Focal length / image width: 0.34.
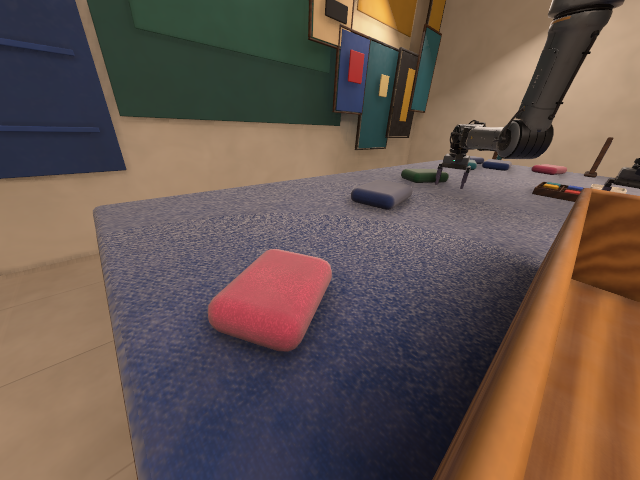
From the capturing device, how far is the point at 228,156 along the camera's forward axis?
7.215ft

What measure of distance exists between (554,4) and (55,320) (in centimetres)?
218.3

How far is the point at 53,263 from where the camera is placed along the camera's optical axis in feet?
5.463

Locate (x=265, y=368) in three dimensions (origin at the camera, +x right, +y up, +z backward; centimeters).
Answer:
(-5.7, -13.5, -24.9)

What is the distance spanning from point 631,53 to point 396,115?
2.246 m

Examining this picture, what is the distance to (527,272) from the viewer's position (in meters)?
0.447

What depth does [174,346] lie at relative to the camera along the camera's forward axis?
0.875 ft

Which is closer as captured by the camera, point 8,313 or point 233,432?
point 233,432

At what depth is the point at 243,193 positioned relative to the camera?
81.8 centimetres

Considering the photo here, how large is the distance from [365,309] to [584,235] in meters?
0.400

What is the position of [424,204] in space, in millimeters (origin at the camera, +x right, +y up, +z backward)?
(357, 121, -810)

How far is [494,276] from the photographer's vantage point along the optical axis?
0.429 m

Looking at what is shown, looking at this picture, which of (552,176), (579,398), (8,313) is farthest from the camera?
(552,176)

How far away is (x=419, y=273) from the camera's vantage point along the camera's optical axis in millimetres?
426

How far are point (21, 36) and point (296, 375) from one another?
2.186m

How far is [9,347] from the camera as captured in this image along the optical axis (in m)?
1.074

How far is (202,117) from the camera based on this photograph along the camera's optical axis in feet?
6.268

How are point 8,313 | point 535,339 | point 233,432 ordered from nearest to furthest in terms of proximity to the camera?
point 535,339 → point 233,432 → point 8,313

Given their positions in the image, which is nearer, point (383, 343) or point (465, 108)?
point (383, 343)

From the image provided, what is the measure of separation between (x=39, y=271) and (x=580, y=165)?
17.139 feet

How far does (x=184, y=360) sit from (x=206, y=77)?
2225 millimetres

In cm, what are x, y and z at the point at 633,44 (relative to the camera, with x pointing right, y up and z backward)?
(310.2, 193.4, -234.7)

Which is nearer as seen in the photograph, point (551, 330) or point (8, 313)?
point (551, 330)
